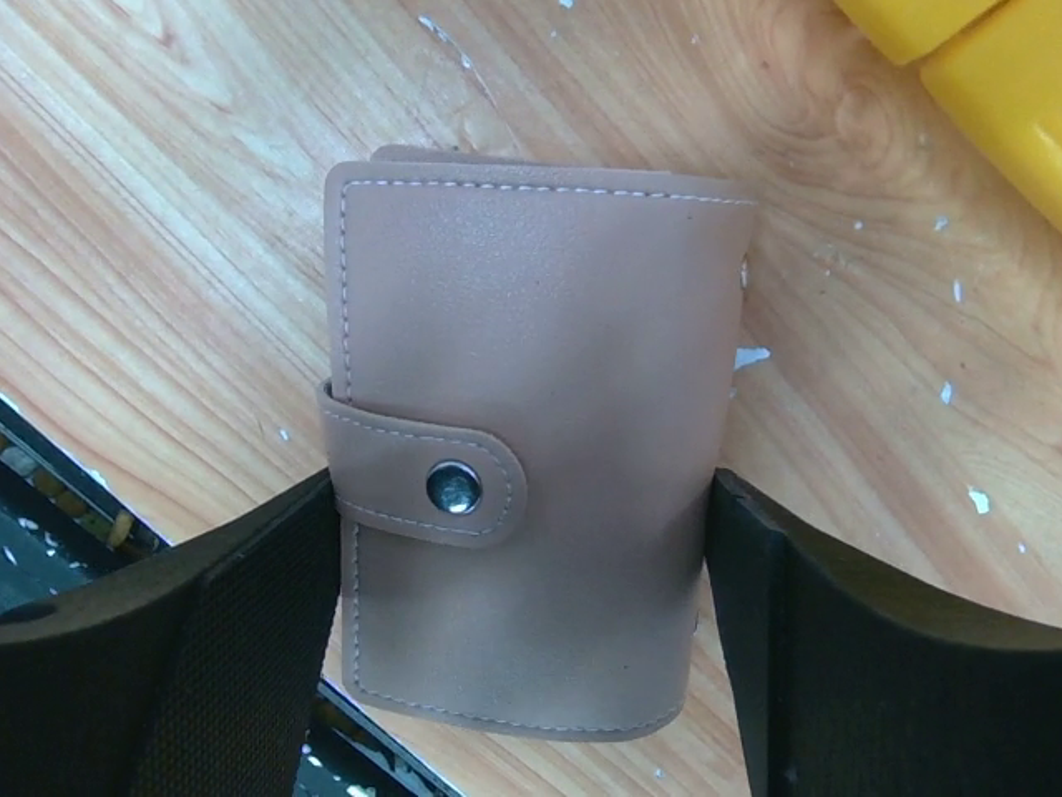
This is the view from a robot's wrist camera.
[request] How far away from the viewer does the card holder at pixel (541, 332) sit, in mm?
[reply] Roughly 113 mm.
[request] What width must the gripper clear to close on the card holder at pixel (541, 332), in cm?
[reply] Maybe 6.8 cm.
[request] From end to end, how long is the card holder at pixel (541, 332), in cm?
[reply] Around 10.1 cm, longest side.
